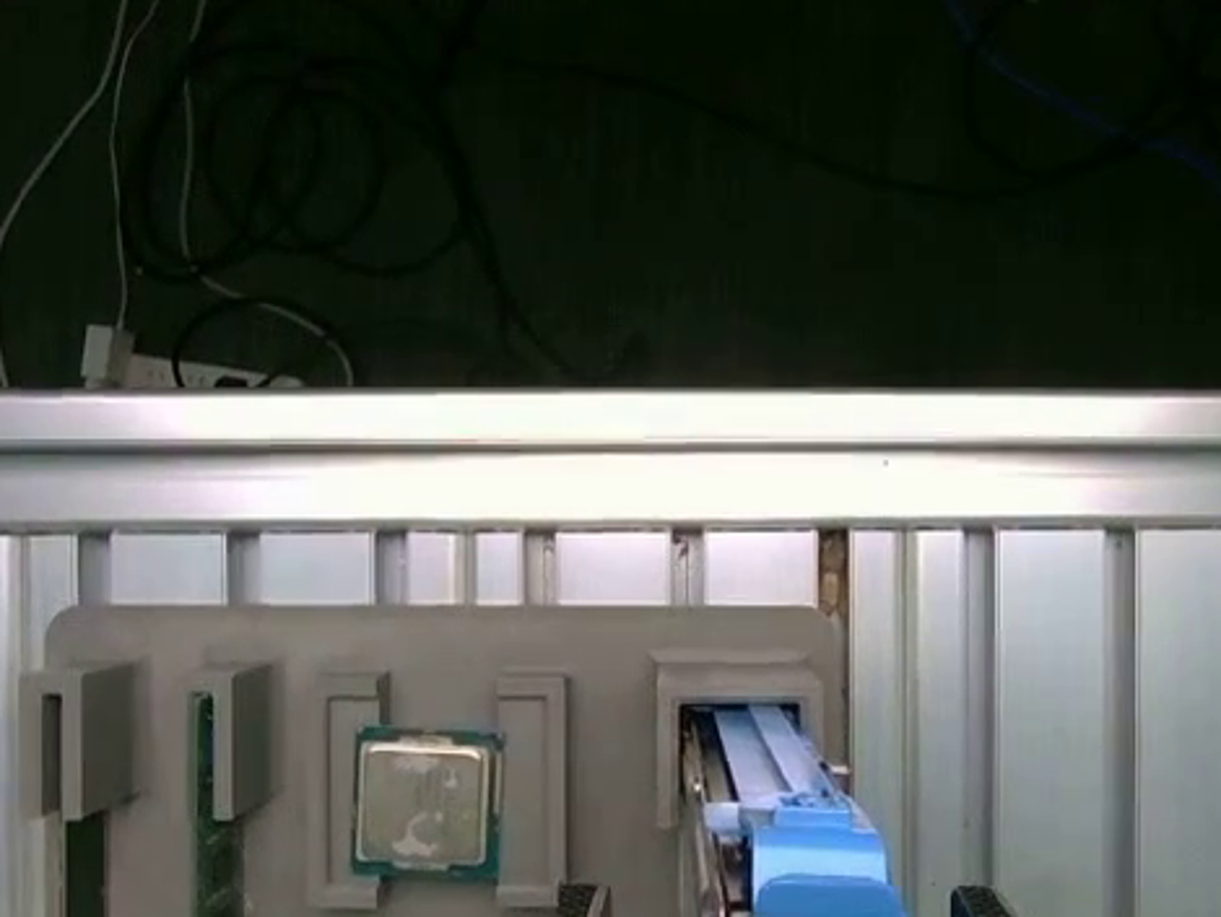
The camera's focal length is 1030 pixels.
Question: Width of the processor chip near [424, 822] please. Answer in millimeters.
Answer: 35 millimeters.

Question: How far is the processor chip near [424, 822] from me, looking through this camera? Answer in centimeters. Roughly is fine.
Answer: 26 centimeters.

